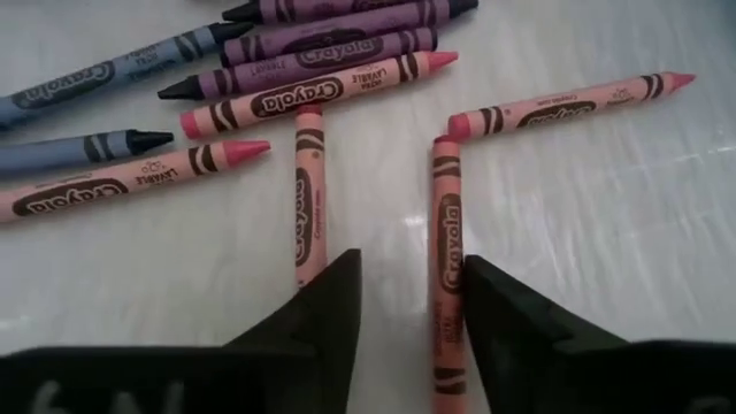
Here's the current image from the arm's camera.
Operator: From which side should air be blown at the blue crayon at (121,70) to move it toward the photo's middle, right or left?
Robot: Left.
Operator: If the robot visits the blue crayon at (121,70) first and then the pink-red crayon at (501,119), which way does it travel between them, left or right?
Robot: Right.
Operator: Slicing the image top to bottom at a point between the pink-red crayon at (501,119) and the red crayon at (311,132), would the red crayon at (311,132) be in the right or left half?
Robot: Left.
